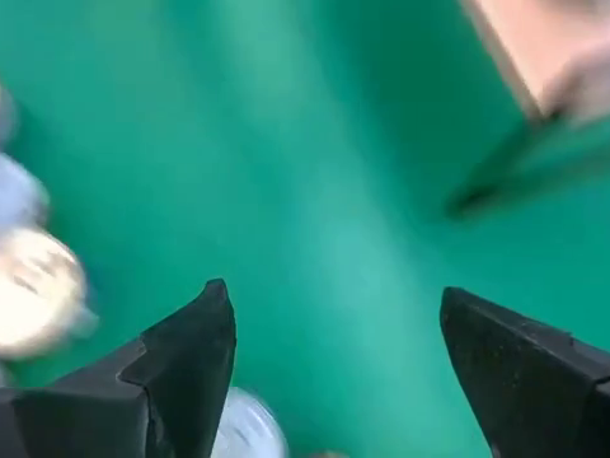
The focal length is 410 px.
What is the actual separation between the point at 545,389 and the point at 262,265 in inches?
10.76

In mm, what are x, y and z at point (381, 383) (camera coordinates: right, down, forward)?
(57, 115, 307)

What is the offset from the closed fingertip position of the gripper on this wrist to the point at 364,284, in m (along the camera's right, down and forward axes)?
(0.037, 0.025, 0.219)

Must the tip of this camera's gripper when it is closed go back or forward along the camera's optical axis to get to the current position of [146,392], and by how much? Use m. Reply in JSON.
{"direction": "back", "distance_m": 0.052}

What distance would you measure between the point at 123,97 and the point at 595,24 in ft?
1.161

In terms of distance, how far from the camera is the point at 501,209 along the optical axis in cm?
34.9

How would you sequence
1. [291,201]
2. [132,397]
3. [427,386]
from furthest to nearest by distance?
[291,201]
[427,386]
[132,397]

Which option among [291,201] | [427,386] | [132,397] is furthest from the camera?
[291,201]

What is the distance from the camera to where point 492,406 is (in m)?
0.083

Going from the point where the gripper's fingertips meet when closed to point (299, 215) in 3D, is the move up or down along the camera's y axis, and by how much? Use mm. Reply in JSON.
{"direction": "up", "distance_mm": 30}

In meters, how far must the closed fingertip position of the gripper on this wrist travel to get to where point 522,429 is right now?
0.049

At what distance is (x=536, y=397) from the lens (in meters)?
0.070

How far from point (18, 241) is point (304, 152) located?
0.228 metres

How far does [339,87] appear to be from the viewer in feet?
1.245

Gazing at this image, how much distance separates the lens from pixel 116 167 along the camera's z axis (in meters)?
0.352

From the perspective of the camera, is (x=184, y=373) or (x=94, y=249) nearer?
(x=184, y=373)

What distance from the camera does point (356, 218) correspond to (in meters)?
0.344

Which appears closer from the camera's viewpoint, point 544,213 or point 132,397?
point 132,397

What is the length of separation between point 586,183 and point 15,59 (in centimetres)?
52.9

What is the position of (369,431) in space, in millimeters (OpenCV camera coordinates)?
(47, 147, 297)

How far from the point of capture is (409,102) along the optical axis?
0.377m

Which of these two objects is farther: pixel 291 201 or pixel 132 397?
pixel 291 201

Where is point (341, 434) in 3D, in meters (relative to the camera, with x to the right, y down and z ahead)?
(0.026, 0.149, 0.296)

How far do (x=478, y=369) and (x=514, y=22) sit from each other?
0.206m

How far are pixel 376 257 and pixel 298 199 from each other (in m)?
0.081

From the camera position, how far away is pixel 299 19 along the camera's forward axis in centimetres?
39.9

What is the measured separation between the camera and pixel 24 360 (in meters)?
0.306
